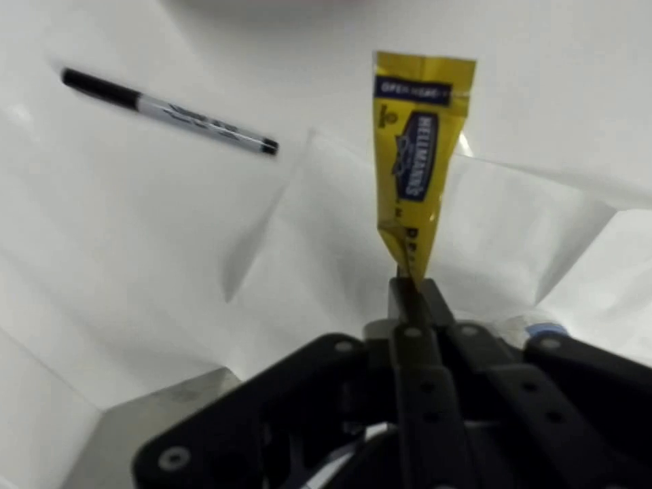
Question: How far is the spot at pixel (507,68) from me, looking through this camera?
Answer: About 28 cm

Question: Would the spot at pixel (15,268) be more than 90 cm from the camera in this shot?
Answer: No

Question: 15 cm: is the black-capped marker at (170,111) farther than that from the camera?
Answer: Yes

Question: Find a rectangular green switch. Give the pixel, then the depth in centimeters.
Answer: This image doesn't seem to have a rectangular green switch in it.

